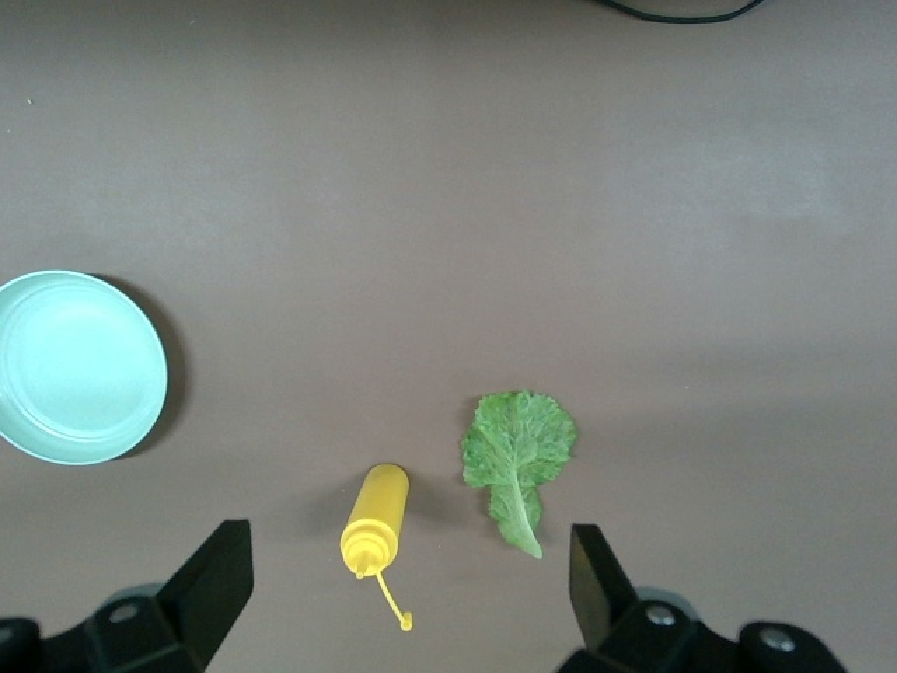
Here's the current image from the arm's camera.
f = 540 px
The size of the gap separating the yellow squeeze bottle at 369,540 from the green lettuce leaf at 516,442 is 5.7 cm.
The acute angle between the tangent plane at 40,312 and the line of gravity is 84°.
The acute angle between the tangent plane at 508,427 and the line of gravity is 79°.
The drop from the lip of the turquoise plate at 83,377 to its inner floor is 1.7 cm.
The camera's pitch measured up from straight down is 8°.
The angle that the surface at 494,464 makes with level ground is 16°.
